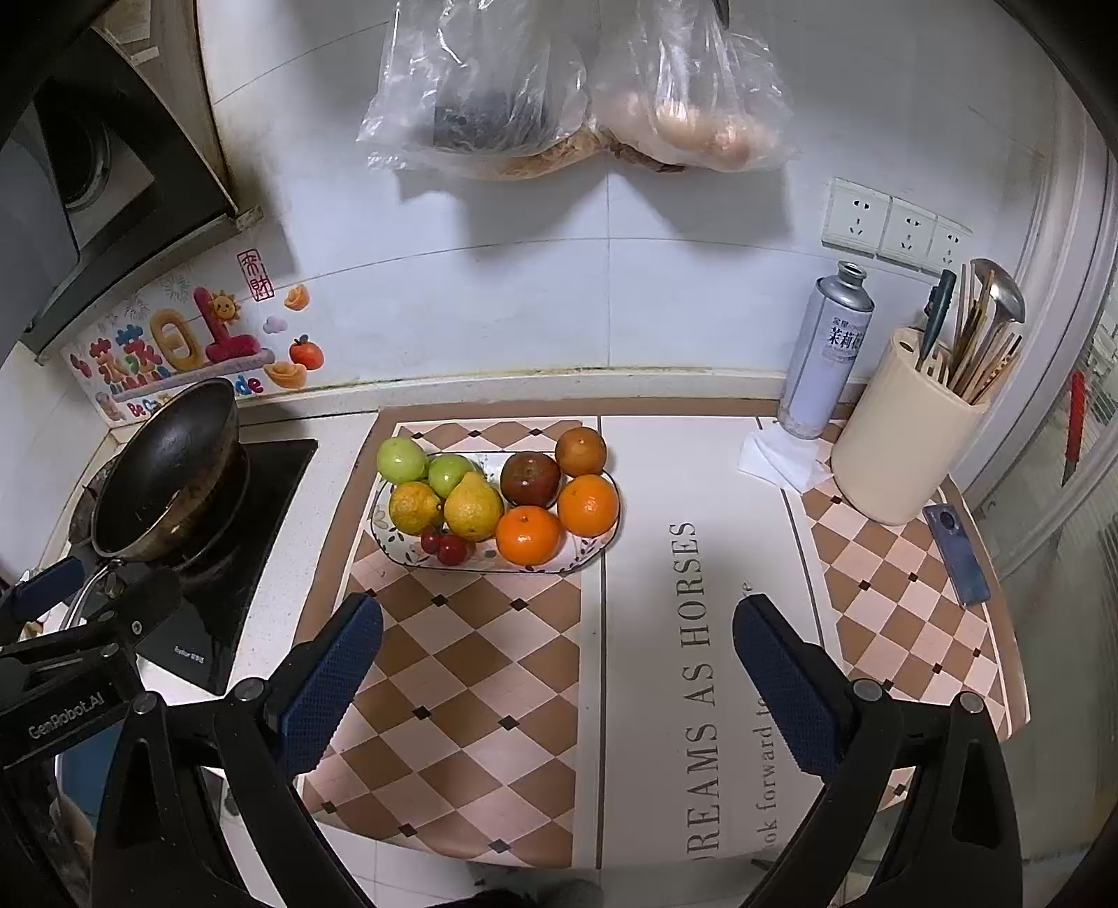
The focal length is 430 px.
Two claims: the green fruit at column 402, row 462 is to the left of the orange at column 587, row 506, or the green fruit at column 402, row 462 is to the right of the orange at column 587, row 506, from the camera's view. Which direction appears in the false claim: left or right?
right

An arrow in the image starts at the orange at column 587, row 506 and ends at the green fruit at column 402, row 462. Ignoring vertical movement, which way does it point, left or right?
left

